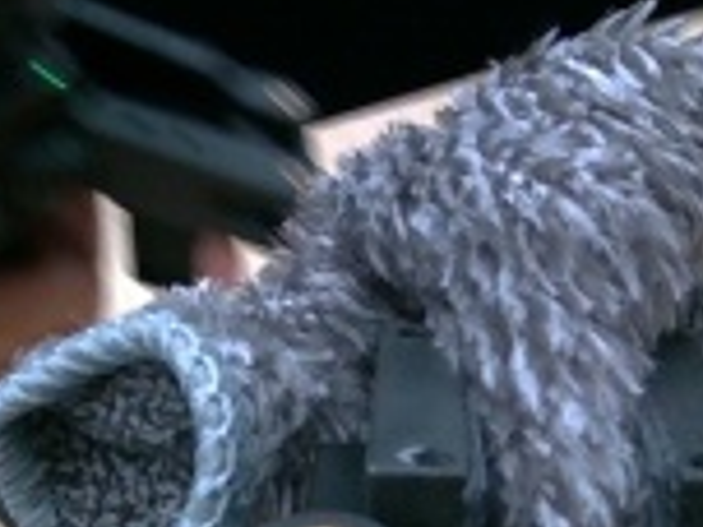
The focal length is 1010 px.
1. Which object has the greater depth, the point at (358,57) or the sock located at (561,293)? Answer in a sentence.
Between the point at (358,57) and the sock located at (561,293), the greater distance from the camera belongs to the point at (358,57).
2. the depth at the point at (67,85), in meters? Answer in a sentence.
The camera sees the point at (67,85) at a depth of 0.209 m.
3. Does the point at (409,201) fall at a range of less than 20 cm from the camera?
Yes
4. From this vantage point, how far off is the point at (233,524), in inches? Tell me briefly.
The point at (233,524) sits 3.3 in from the camera.
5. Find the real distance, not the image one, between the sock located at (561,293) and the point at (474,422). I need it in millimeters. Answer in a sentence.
The direct distance between the sock located at (561,293) and the point at (474,422) works out to 13 mm.
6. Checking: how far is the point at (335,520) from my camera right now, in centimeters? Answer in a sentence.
The camera is separated from the point at (335,520) by 7.1 cm.
